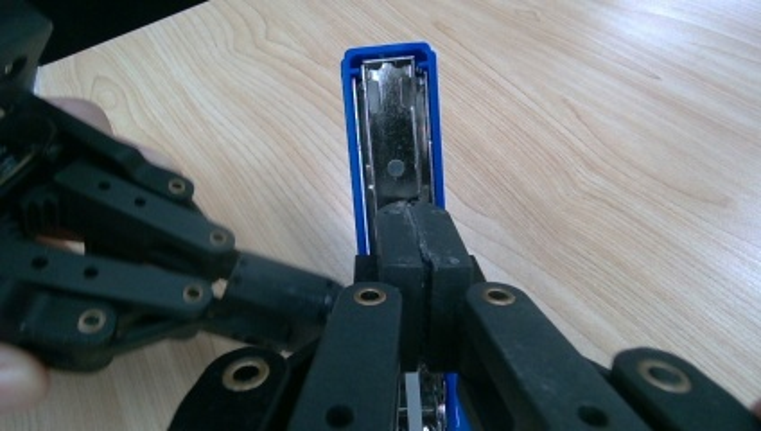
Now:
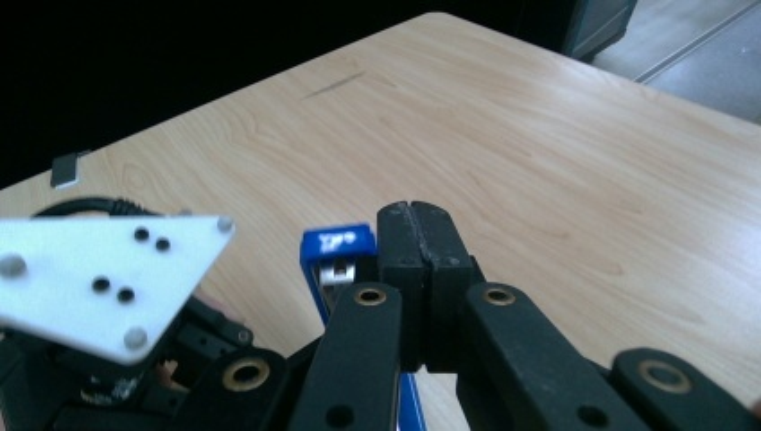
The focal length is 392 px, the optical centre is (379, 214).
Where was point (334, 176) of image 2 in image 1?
hidden
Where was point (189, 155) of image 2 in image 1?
[177, 66]
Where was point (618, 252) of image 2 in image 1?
out of view
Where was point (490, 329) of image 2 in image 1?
on the gripper
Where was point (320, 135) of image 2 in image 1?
[351, 44]
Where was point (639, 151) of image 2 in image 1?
out of view
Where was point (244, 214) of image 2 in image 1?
[243, 148]
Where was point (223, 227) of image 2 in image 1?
moved
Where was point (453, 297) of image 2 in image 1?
on the gripper
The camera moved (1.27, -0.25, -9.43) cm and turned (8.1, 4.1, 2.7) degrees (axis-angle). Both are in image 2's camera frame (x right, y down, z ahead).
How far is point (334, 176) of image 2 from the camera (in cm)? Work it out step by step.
Same point in image 1: hidden, so can't triangulate
Depth by eye ≈ 34.7 cm
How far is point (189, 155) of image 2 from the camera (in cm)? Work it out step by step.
Same point in image 1: (177, 66)
Lens distortion: small
With the camera's turn undone = (177, 66) rotated by (-8.1, -4.1, -2.7) degrees = (144, 132)
Parallax in x = 144 - 189 = -45 px
Pixels from centre = 144 - 379 = -235 px
Depth = (focal length × move right - pixels from centre × move ahead) / parallax = (392 × 1.27 - (-235) × (-9.43)) / (-45) = (497.84 - 2216.05) / (-45) = -1718.21 / (-45) = 38.2 cm
